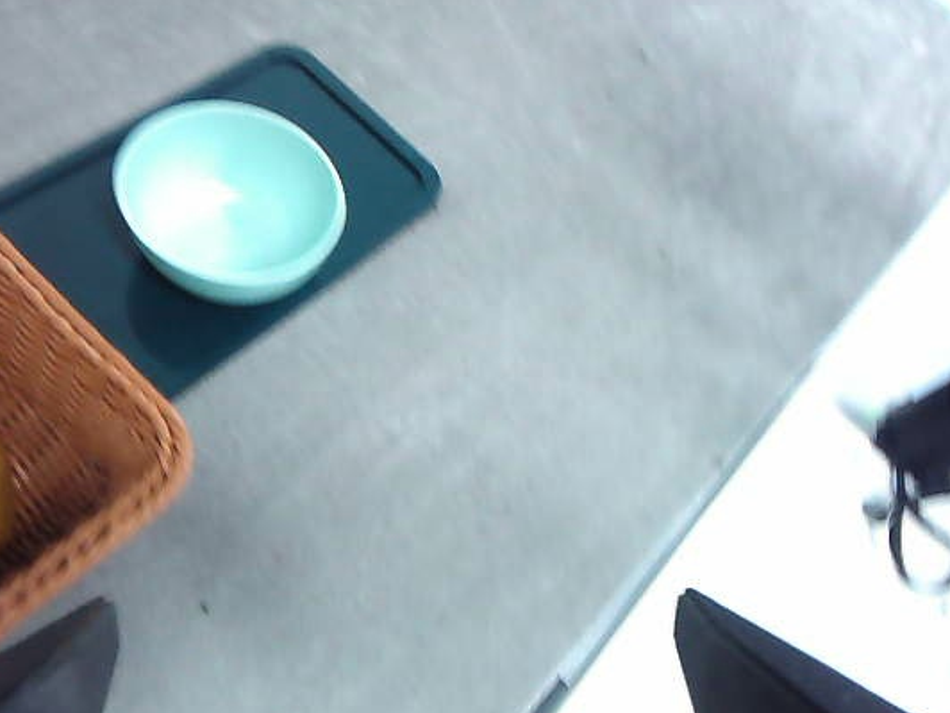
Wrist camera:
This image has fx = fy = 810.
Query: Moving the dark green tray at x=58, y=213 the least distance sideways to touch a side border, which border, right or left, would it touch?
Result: left
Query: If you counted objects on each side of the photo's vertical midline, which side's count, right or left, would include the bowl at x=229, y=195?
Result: left
